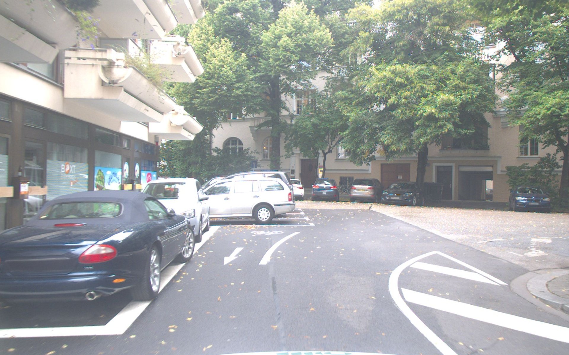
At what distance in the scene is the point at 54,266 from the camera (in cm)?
477

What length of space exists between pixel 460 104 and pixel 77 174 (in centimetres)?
2030

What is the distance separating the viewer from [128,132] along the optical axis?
56.5 ft

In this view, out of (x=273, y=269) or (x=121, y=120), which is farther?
(x=121, y=120)

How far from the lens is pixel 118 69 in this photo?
11.8 m

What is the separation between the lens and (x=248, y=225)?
1500cm

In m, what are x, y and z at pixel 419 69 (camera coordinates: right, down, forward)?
(7.47, -5.75, 27.38)

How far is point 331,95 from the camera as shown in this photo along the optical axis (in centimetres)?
3476

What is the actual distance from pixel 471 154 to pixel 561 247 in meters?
26.7

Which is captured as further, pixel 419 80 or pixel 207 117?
pixel 207 117

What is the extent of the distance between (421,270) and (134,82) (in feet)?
26.9

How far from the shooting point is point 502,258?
9.44 metres

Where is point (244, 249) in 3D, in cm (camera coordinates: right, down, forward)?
(-92, 148, 988)

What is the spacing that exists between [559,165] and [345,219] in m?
18.6

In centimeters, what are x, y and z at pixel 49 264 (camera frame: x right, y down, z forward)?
(-238, 86, 475)

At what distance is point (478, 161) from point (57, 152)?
31.7 meters

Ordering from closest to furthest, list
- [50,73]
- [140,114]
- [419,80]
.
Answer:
1. [50,73]
2. [140,114]
3. [419,80]

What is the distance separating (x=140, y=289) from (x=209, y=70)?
82.8 feet

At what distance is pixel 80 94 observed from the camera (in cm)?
1174

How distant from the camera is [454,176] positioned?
37.1 metres

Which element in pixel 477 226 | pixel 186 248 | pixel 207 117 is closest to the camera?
pixel 186 248

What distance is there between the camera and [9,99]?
945 centimetres
